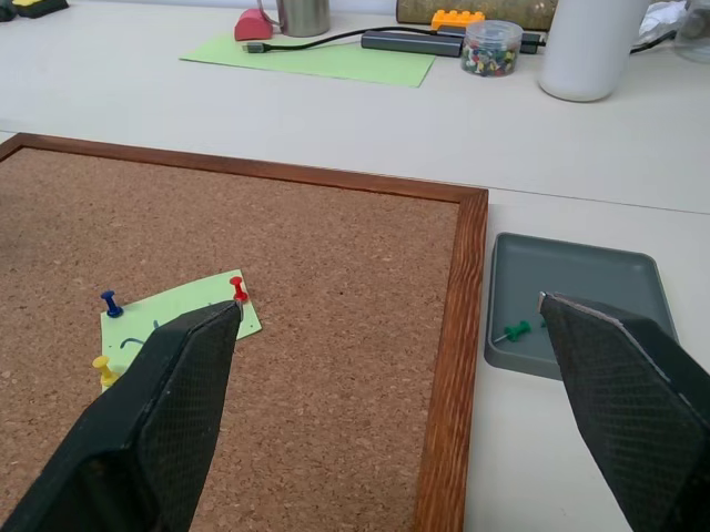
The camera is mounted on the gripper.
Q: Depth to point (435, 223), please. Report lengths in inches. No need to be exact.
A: 11
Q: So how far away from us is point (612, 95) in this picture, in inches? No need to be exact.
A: 17
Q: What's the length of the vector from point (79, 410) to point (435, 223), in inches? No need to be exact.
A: 8
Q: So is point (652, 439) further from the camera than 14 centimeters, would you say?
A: No.
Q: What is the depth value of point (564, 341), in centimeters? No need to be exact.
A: 9
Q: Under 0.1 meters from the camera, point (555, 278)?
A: No.
